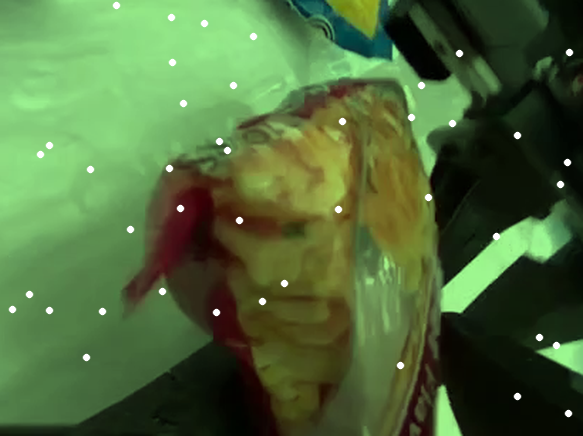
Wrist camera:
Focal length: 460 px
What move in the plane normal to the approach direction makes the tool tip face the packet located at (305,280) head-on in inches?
For a straight-on approach to the packet located at (305,280), shift the end effector 0.4 inches to the left and 1.0 inches up.
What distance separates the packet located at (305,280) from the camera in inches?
Along the camera's viewing axis, the packet located at (305,280) is 2.8 inches out.
